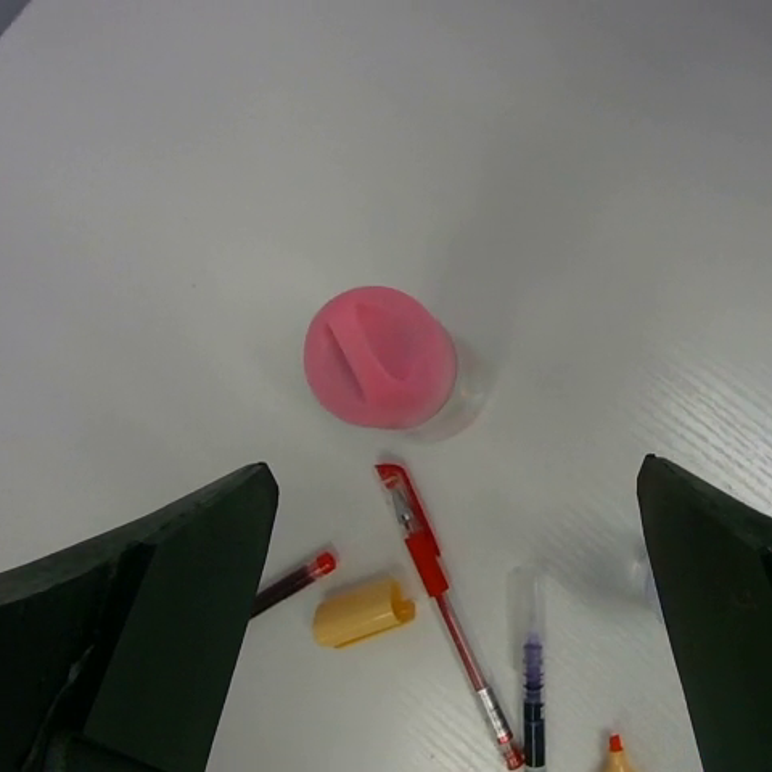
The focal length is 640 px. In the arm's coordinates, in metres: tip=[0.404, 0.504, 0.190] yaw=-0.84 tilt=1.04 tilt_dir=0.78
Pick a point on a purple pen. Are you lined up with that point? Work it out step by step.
Purple pen: at (534, 677)
Spot straight below the gripper: (499, 483)
Offset right in the picture ≈ 0.013 m
Offset up in the picture ≈ -0.087 m
Picture right, in the arm's axes = (cos(yaw), sin(yaw)) = (cos(-0.84), sin(-0.84)) = (0.667, -0.745)
Picture up, in the arm's axes = (-sin(yaw), cos(yaw)) = (0.745, 0.667)
Move = offset right × picture right + offset up × picture up = 0.013 × (0.667, -0.745) + (-0.087) × (0.745, 0.667) = (-0.056, -0.068) m
Goal = tip + move = (0.404, 0.504) + (-0.056, -0.068) = (0.348, 0.436) m
Length of the move = √((-0.056)² + (-0.068)²) = 0.088 m
Lined up (within 0.02 m)? 0.088 ≥ 0.02, so no
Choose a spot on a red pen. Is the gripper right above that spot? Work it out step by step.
Red pen: at (444, 587)
Spot straight below the gripper: (499, 483)
Offset right in the picture ≈ -0.026 m
Offset up in the picture ≈ -0.047 m
Picture right, in the arm's axes = (cos(yaw), sin(yaw)) = (cos(-0.84), sin(-0.84)) = (0.667, -0.745)
Picture up, in the arm's axes = (-sin(yaw), cos(yaw)) = (0.745, 0.667)
Move = offset right × picture right + offset up × picture up = -0.026 × (0.667, -0.745) + (-0.047) × (0.745, 0.667) = (-0.052, -0.012) m
Goal = tip + move = (0.404, 0.504) + (-0.052, -0.012) = (0.352, 0.492) m
Length of the move = √((-0.052)² + (-0.012)²) = 0.053 m
Lined up (within 0.02 m)? 0.053 ≥ 0.02, so no
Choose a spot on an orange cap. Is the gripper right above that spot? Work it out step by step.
Orange cap: at (364, 611)
Spot straight below the gripper: (499, 483)
Offset right in the picture ≈ -0.061 m
Offset up in the picture ≈ -0.056 m
Picture right, in the arm's axes = (cos(yaw), sin(yaw)) = (cos(-0.84), sin(-0.84)) = (0.667, -0.745)
Picture up, in the arm's axes = (-sin(yaw), cos(yaw)) = (0.745, 0.667)
Move = offset right × picture right + offset up × picture up = -0.061 × (0.667, -0.745) + (-0.056) × (0.745, 0.667) = (-0.082, 0.008) m
Goal = tip + move = (0.404, 0.504) + (-0.082, 0.008) = (0.322, 0.512) m
Length of the move = √((-0.082)² + 0.008²) = 0.082 m
Lined up (within 0.02 m)? 0.082 ≥ 0.02, so no
